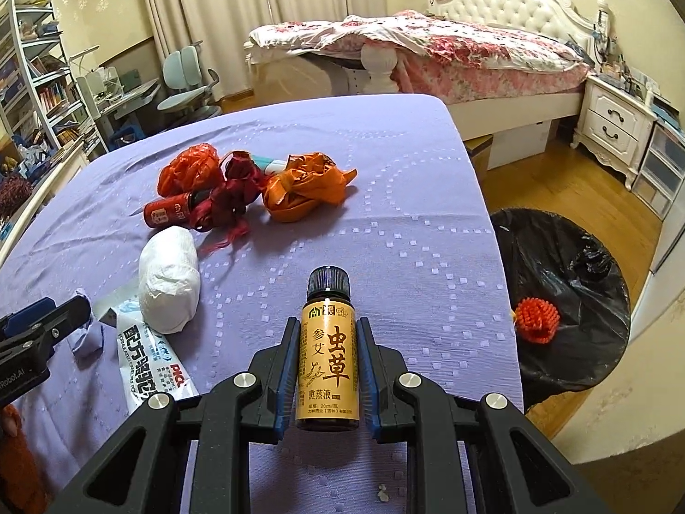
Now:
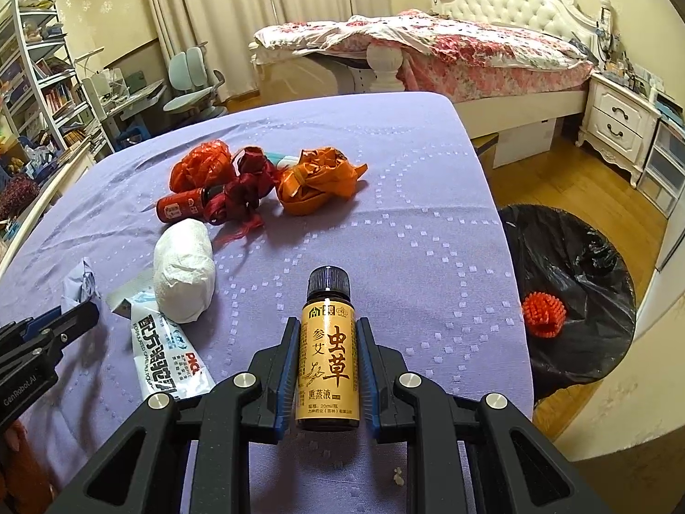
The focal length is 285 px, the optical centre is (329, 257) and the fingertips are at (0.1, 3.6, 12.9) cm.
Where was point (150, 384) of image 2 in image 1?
[135, 396]
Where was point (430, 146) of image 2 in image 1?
[422, 151]
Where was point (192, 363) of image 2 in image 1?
[176, 375]
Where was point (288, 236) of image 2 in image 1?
[274, 245]
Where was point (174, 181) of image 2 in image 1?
[162, 185]
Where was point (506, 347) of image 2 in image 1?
[496, 364]
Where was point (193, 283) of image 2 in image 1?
[176, 295]
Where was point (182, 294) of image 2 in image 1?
[166, 305]
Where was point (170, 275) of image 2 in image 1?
[154, 286]
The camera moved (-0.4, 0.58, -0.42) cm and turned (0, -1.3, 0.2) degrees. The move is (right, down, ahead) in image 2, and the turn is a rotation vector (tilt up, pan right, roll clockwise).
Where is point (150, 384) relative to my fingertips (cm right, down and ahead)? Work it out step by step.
Same point in image 1: (135, 396)
Lens distortion: too large to triangulate
Estimated depth ≈ 11.0 cm
Right of the camera ≈ -8.8 cm
Down from the camera ≈ 6.3 cm
Offset = (right, down, depth) - fingertips = (-8.8, 6.3, 11.0) - (0.1, 3.6, 12.9) = (-8.9, 2.7, -1.9) cm
If I closed now, would that point be between the fingertips? no
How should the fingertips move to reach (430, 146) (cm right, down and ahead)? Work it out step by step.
Same point in image 1: (422, 151)
Lens distortion: too large to triangulate
Estimated depth ≈ 22.8 cm
Right of the camera ≈ 9.0 cm
Down from the camera ≈ -9.8 cm
Offset = (right, down, depth) - fingertips = (9.0, -9.8, 22.8) - (0.1, 3.6, 12.9) = (8.9, -13.4, 9.9) cm
If I closed now, would that point be between the fingertips? no
